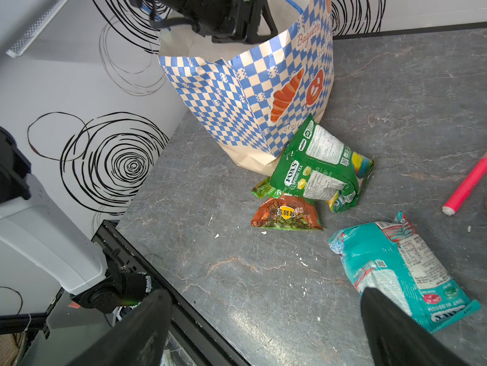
Q1. How far in the gripper's pointing direction does the red-orange packet at (286,215) lie beyond the fingertips? Tell me briefly.
A1. 23.6 cm ahead.

Q2. How far in the gripper's pointing direction does the red marker pen at (472,177) lie beyond the fingertips? Tell me briefly.
A2. 20.7 cm ahead.

Q3. How far in the gripper's pointing direction does the green packet at (321,165) lie beyond the fingertips? Tell me briefly.
A3. 24.1 cm ahead.

Q4. How far in the gripper's pointing direction does the teal packet at (403,269) lie beyond the fingertips? Tell me briefly.
A4. 12.7 cm ahead.

Q5. You're trying to reach the green packet at (321,165). Move left or right? Tell me briefly.
A5. Easy: right.

Q6. By how much, and which way, is the teal packet at (403,269) off to the side of the gripper? Tell me briefly.
A6. For the teal packet at (403,269): 18.3 cm right.

Q7. For the next grasp on the red-orange packet at (286,215), shift left or shift right? Tell me briefly.
A7. Right!

